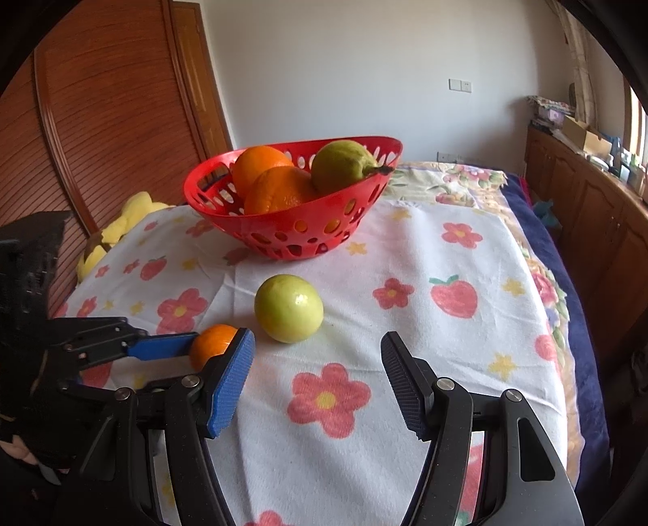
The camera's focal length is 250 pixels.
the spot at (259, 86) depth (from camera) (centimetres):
161.6
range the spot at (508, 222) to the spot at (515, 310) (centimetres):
73.1
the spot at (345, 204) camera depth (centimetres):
18.7
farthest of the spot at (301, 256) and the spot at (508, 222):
spot at (508, 222)
